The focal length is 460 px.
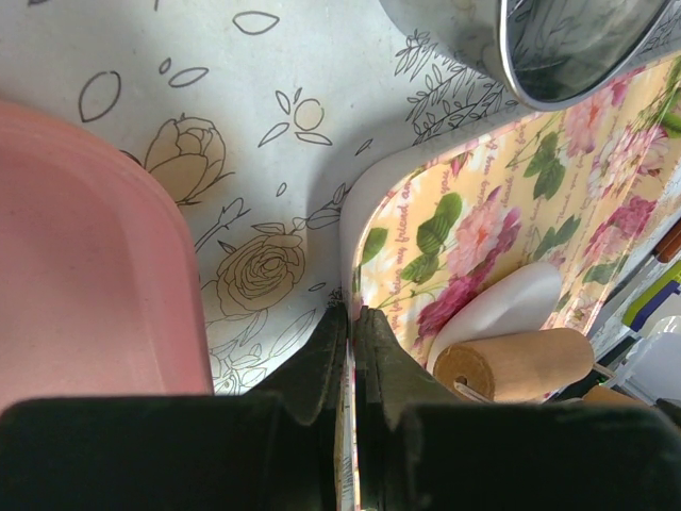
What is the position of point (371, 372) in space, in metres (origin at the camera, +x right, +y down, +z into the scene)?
(0.006, 0.023, 0.088)

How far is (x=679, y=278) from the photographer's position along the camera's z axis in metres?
0.487

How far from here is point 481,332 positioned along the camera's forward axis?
0.200 meters

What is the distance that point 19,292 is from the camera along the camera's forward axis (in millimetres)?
86

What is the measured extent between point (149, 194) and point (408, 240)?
0.287 feet

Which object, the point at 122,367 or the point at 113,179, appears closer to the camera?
the point at 113,179

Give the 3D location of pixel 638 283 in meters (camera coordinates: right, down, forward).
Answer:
(0.286, 0.027, 0.421)

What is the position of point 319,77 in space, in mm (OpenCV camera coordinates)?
(-4, -39, 100)

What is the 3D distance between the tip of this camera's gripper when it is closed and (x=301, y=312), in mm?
18

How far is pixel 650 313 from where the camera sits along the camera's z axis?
1.532 feet

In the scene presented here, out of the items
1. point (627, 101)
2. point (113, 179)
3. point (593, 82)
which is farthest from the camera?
point (627, 101)

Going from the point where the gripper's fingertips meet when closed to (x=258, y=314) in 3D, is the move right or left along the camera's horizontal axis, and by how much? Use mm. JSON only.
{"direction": "left", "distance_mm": 29}

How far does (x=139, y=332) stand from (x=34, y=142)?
0.168 ft

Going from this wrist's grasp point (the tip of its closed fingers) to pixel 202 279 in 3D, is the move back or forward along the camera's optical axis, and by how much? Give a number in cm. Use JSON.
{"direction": "back", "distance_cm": 3.6}

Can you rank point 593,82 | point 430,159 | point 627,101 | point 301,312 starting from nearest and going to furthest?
point 593,82
point 430,159
point 301,312
point 627,101

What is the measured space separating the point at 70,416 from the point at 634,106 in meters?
0.238

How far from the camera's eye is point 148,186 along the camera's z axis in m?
0.078

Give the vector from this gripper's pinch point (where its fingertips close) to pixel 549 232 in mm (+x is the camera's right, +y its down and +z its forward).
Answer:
(97, -31, 69)

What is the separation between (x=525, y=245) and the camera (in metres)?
0.207

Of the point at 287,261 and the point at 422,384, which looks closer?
the point at 422,384

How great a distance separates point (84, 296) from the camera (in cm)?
9.5

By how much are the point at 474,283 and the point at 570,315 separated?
174 mm

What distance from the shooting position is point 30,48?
0.070 m

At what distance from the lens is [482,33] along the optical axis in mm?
78

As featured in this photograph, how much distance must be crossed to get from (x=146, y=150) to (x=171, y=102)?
10 millimetres

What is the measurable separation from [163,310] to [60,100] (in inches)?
1.89

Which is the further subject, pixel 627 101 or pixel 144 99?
pixel 627 101
